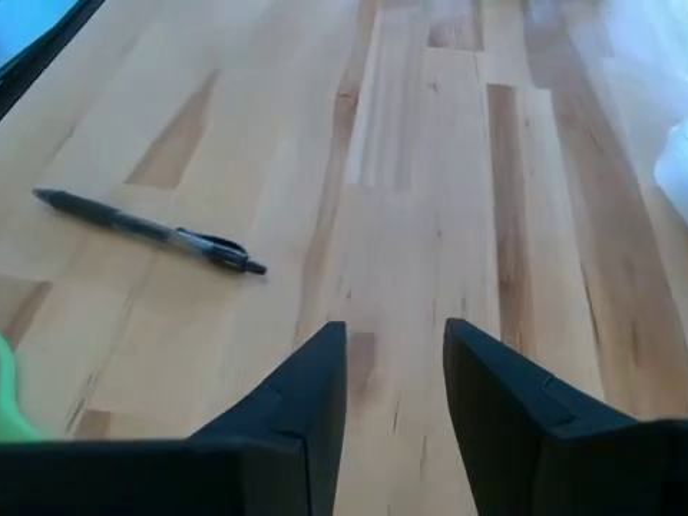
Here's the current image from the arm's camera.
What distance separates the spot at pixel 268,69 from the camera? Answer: 33.6 cm
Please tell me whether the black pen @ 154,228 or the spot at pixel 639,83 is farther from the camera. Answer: the spot at pixel 639,83
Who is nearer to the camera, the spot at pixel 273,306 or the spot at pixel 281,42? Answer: the spot at pixel 273,306
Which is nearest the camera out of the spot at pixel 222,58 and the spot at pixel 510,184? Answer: the spot at pixel 510,184
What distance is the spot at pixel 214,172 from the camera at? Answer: 27.5 cm
